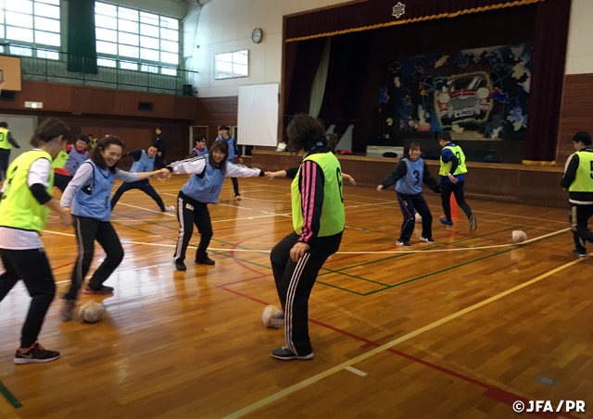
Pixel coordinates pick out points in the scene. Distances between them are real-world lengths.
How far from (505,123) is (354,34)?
7.14m

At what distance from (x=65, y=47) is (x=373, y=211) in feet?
52.2

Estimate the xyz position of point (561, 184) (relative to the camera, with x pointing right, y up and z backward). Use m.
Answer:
(3.48, 0.33, -6.33)

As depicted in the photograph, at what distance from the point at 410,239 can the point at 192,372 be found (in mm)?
5358

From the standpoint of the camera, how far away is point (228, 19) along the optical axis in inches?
836

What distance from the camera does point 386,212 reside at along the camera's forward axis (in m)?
10.8

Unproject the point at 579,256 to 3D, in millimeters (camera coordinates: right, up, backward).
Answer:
(3991, -666, -6816)

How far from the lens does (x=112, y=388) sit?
2.86 metres

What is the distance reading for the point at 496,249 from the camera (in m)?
7.23

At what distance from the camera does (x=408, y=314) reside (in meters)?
4.32

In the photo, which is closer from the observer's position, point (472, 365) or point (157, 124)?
point (472, 365)

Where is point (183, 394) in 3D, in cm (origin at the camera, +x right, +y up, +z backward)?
(-66, -108, -283)

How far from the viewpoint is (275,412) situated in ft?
8.76

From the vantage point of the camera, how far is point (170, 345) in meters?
3.52

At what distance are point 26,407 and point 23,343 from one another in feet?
2.08

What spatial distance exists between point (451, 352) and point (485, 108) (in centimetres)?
1547

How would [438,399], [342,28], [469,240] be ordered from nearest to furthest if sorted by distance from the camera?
[438,399] → [469,240] → [342,28]

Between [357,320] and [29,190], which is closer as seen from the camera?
[29,190]

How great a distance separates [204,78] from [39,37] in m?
6.92

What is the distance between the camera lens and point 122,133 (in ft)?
70.0

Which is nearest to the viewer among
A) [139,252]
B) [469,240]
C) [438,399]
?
[438,399]

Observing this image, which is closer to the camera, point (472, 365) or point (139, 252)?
point (472, 365)

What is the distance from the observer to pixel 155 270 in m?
5.50
